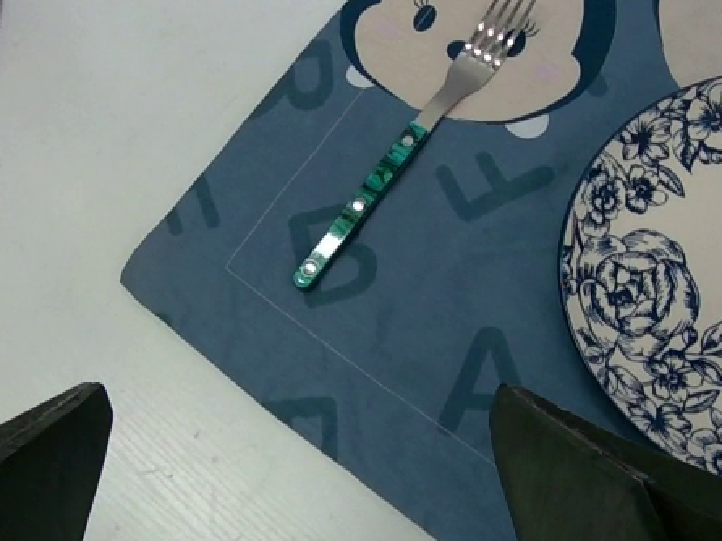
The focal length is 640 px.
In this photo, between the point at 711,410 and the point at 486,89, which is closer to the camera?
the point at 711,410

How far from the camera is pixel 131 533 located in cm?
33.2

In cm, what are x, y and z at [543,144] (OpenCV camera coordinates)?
(10.0, -6.9, 37.0)

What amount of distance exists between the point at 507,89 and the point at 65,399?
0.32 meters

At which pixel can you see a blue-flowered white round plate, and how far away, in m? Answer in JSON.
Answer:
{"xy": [690, 277], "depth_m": 0.337}

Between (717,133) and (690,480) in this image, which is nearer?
(690,480)

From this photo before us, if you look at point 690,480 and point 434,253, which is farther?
point 434,253

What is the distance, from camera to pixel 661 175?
35.3cm

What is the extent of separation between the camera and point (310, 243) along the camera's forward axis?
367 millimetres

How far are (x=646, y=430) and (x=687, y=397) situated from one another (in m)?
0.03

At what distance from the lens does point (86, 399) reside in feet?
0.42

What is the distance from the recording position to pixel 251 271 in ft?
1.20

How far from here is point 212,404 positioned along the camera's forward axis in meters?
0.35

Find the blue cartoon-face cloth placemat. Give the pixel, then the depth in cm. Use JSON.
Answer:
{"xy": [431, 342], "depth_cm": 34.5}

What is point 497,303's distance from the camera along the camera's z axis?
0.35 meters

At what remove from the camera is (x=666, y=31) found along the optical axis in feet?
1.26

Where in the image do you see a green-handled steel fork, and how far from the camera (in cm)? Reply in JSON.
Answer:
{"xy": [407, 148], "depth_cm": 37.0}

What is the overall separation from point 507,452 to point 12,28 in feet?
1.50

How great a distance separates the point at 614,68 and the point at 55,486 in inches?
14.44

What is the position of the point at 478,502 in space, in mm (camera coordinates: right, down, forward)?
(59, 117, 321)
